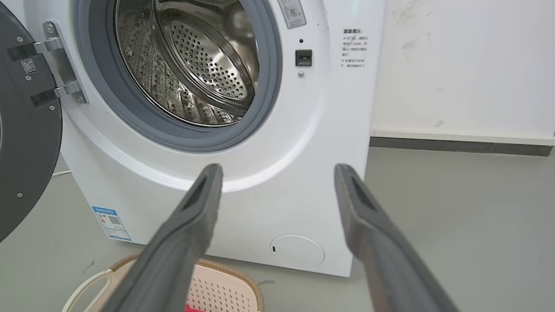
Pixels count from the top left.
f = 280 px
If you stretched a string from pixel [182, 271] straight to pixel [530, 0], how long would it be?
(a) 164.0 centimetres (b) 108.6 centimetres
b
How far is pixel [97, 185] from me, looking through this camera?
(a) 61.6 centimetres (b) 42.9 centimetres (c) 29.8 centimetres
a
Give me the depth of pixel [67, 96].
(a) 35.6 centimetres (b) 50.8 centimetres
b
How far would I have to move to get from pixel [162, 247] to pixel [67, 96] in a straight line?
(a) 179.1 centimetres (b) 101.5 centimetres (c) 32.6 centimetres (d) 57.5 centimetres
d
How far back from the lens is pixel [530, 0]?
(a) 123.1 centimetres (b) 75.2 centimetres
b
